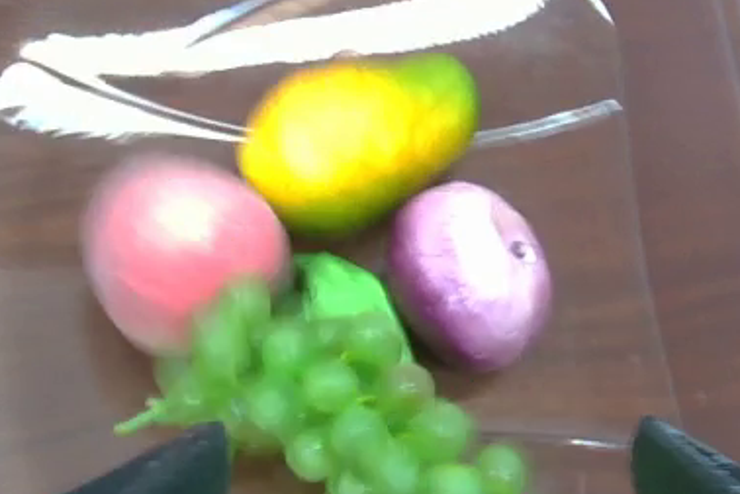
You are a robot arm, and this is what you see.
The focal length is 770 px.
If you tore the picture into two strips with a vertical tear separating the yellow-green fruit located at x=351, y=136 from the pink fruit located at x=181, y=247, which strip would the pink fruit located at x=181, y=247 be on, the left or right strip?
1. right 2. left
2
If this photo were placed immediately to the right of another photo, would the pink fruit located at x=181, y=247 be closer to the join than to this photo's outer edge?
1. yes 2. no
1
